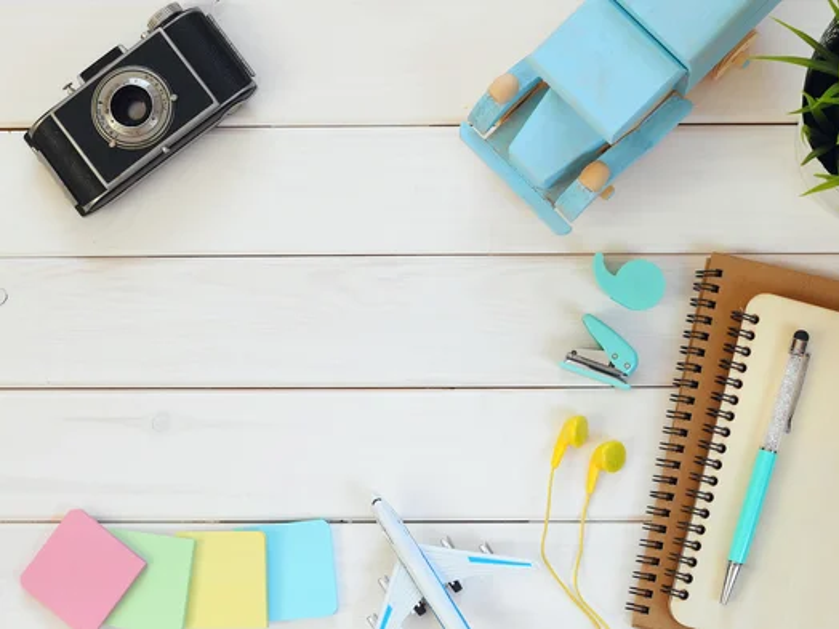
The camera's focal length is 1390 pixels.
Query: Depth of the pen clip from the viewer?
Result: Approximately 26.5 inches
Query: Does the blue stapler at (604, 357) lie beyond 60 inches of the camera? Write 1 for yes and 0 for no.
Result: 0
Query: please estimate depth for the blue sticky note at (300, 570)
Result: Approximately 27.4 inches
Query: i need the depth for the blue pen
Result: Approximately 26.3 inches
